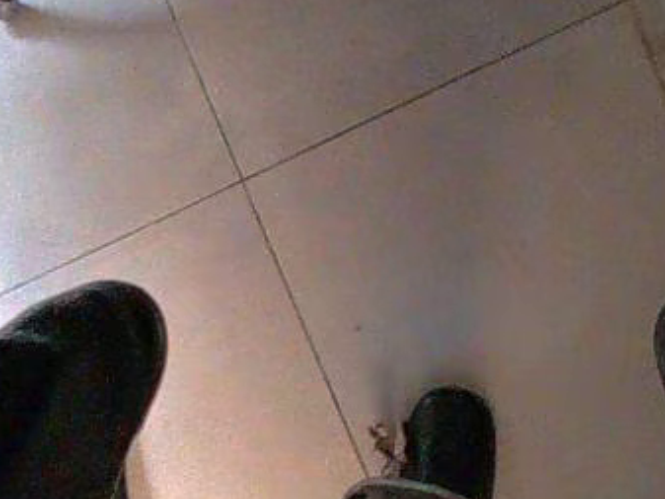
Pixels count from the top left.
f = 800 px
> what depth is the tiled floor at 478,180 at
a) 24.4 inches
b) 11.7 inches
a
> the spot at pixel 54,354 vs the spot at pixel 218,196, which is further away
a) the spot at pixel 218,196
b) the spot at pixel 54,354
a
> What's the z-distance of the spot at pixel 444,2 from the camera?
a) 101.4 inches
b) 49.9 inches
c) 24.5 inches
d) 12.1 inches
c
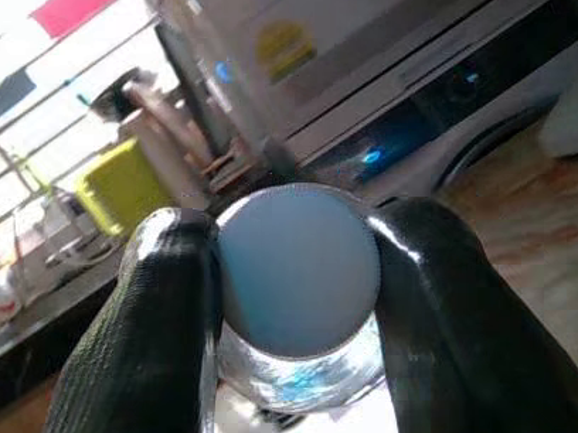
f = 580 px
> what depth is the spot at pixel 306,382 at
a) 5.8 inches
b) 4.1 inches
b
> the small bottle at 299,282 vs the spot at pixel 132,180, which is further away
a) the spot at pixel 132,180
b) the small bottle at 299,282
a
> What's the z-distance of the spot at pixel 301,296 from the camera?
a) 6.4 inches
b) 3.5 inches
c) 1.9 inches
b
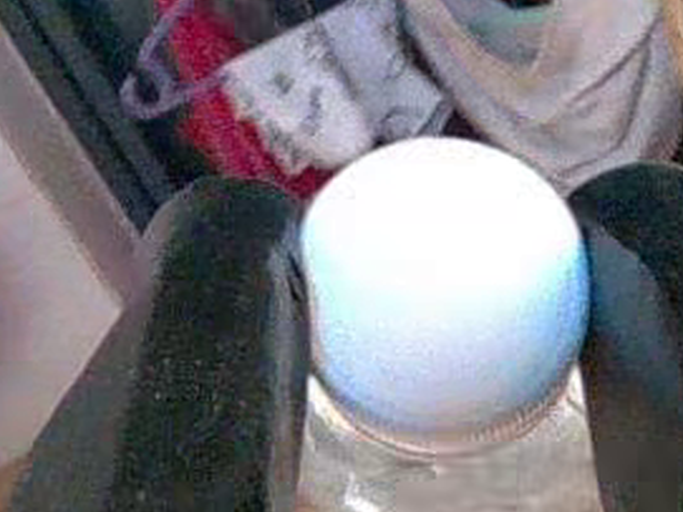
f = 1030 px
> what depth is the spot at pixel 215,281 at
a) 1.6 inches
b) 0.9 inches
c) 5.7 inches
d) 3.1 inches
d
> the spot at pixel 598,190 vs the spot at pixel 374,61, which is further away
a) the spot at pixel 374,61
b) the spot at pixel 598,190
a
> What's the z-distance of the white cap at 444,266 from the camera?
a) 1.9 inches
b) 3.5 inches
c) 1.1 inches
b
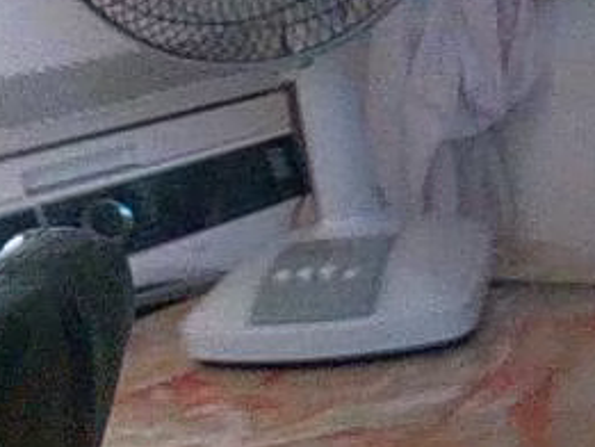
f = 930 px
> what depth is the spot at pixel 240,283 at
a) 28.5 inches
b) 61.0 inches
a
> the spot at pixel 87,220 vs the spot at pixel 231,309, which is further away
a) the spot at pixel 231,309
b) the spot at pixel 87,220
b
> What's the z-distance of the spot at pixel 541,94 from the camera?
a) 34.8 inches
b) 50.5 inches
a
